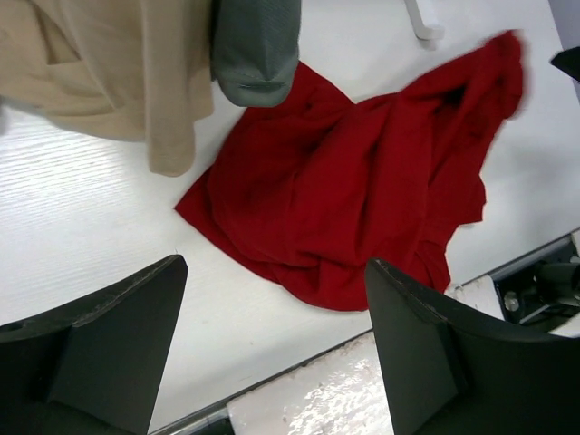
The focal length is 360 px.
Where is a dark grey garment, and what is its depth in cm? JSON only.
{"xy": [255, 45], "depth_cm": 16.2}
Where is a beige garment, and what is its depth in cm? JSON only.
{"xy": [111, 68], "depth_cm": 24.4}
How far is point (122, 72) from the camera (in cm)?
24.8
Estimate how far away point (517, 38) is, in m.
0.438
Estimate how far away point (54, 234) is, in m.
0.329
